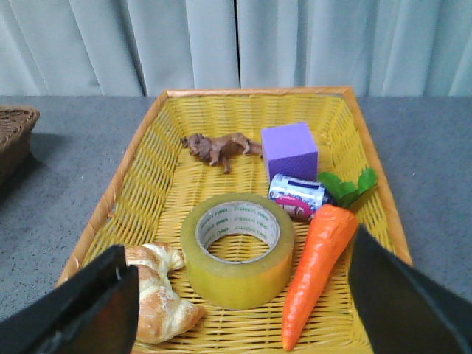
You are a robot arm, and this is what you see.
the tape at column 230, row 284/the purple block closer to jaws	the tape
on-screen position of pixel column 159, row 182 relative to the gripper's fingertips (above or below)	above
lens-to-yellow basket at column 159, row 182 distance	46.8 cm
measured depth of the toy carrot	34.3 cm
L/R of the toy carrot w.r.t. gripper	right
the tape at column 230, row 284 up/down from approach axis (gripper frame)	13.2 cm down
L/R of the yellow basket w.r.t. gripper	left
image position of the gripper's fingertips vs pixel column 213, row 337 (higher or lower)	higher
